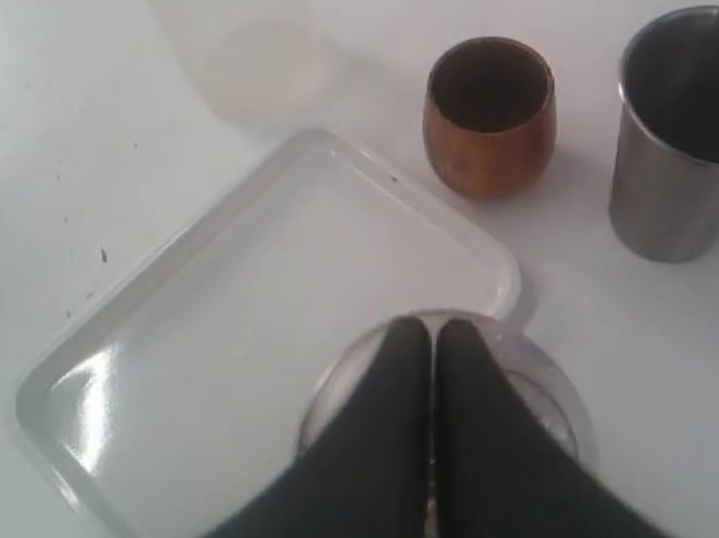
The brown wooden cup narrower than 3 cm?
No
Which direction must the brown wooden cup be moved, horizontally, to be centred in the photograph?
Left
